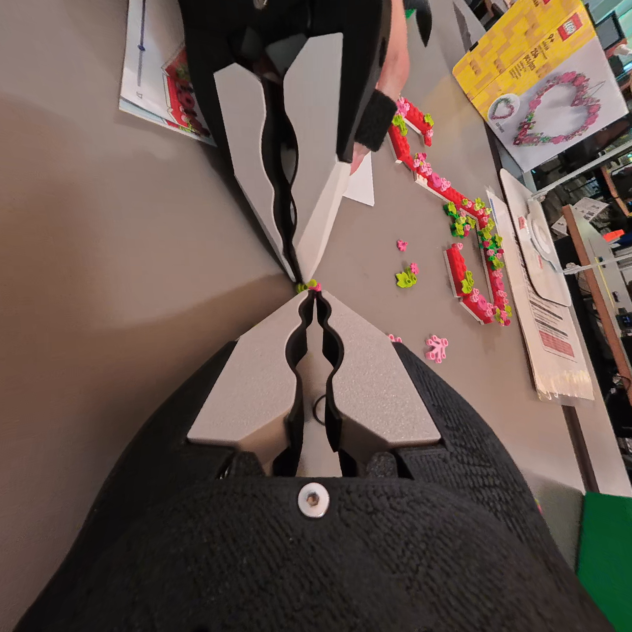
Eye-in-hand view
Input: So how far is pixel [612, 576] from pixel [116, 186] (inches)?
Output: I'd say 18.1 in.
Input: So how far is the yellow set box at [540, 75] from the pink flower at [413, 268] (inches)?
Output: I'd say 17.7 in.
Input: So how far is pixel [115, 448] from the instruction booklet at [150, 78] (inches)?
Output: I'd say 7.0 in.
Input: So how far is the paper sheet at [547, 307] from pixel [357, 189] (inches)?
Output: I'd say 14.5 in.
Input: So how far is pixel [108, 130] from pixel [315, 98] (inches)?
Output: I'd say 3.8 in.
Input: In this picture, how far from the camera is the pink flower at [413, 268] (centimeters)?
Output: Its depth is about 21.9 cm.
